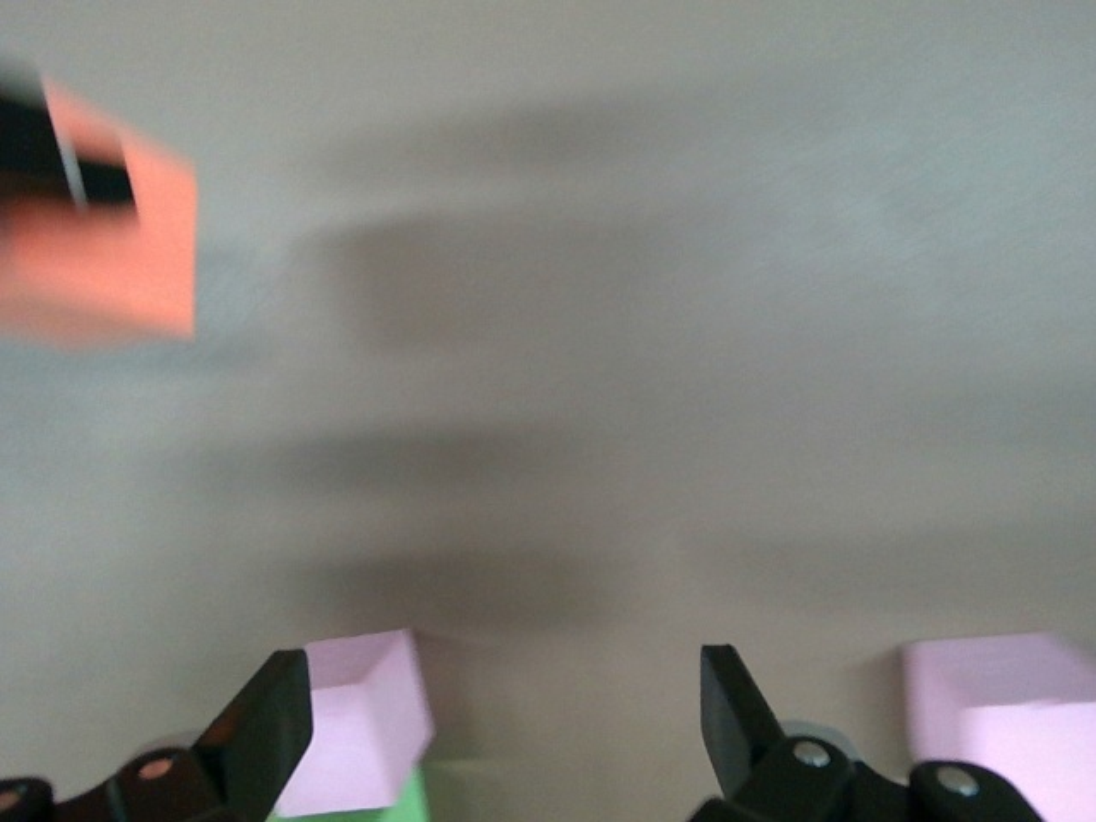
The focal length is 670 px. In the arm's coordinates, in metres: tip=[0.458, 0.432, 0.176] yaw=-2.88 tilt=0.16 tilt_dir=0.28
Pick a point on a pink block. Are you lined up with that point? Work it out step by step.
Pink block: pixel (370, 711)
Spot straight below the gripper: (581, 490)
Gap right in the image ≈ -0.090 m
Gap up in the image ≈ -0.092 m
Image right, in the arm's axes = (cos(yaw), sin(yaw)) = (cos(-2.88), sin(-2.88)) = (-0.966, -0.259)
Image up, in the arm's axes = (-sin(yaw), cos(yaw)) = (0.259, -0.966)
Move = gap right × image right + gap up × image up = -0.090 × (-0.966, -0.259) + (-0.092) × (0.259, -0.966) = (0.063, 0.112) m
New position = tip + move = (0.458, 0.432) + (0.063, 0.112) = (0.521, 0.544) m
Distance to move = √(0.063² + 0.112²) = 0.129 m
Lined up (within 0.02 m)? 0.129 ≥ 0.02, so no
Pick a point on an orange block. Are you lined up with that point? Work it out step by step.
Orange block: pixel (96, 274)
Spot straight below the gripper: (581, 490)
Gap right in the image ≈ -0.139 m
Gap up in the image ≈ 0.099 m
Image right, in the arm's axes = (cos(yaw), sin(yaw)) = (cos(-2.88), sin(-2.88)) = (-0.966, -0.259)
Image up, in the arm's axes = (-sin(yaw), cos(yaw)) = (0.259, -0.966)
Move = gap right × image right + gap up × image up = -0.139 × (-0.966, -0.259) + 0.099 × (0.259, -0.966) = (0.160, -0.060) m
New position = tip + move = (0.458, 0.432) + (0.160, -0.060) = (0.618, 0.372) m
Distance to move = √(0.160² + (-0.060)²) = 0.171 m
Lined up (within 0.02 m)? 0.171 ≥ 0.02, so no
